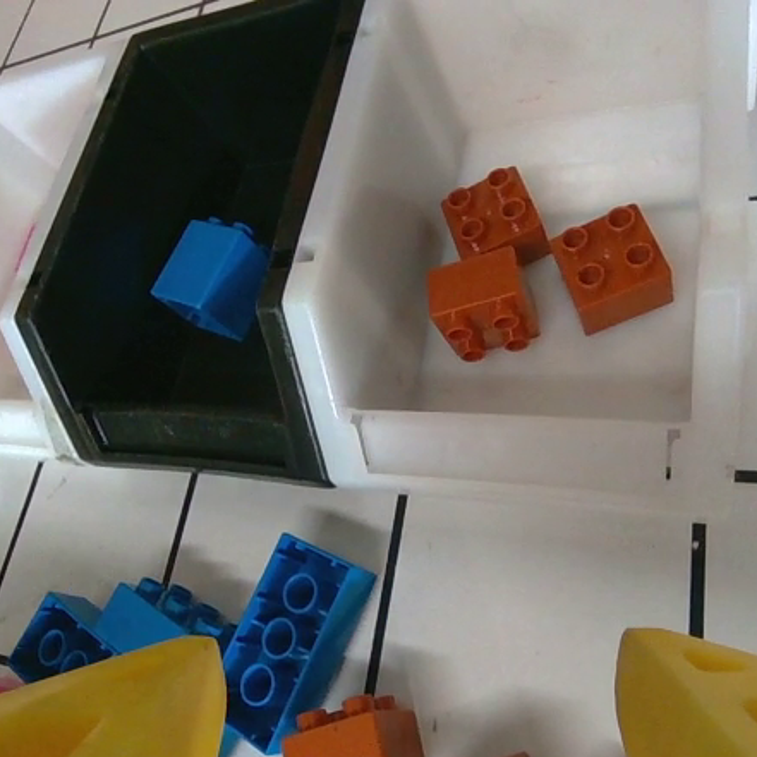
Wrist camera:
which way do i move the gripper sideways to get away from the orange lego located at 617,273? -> left
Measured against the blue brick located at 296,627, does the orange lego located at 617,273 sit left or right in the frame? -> right
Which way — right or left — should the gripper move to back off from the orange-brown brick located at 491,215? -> left
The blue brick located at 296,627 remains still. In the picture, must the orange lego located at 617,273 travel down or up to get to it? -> down
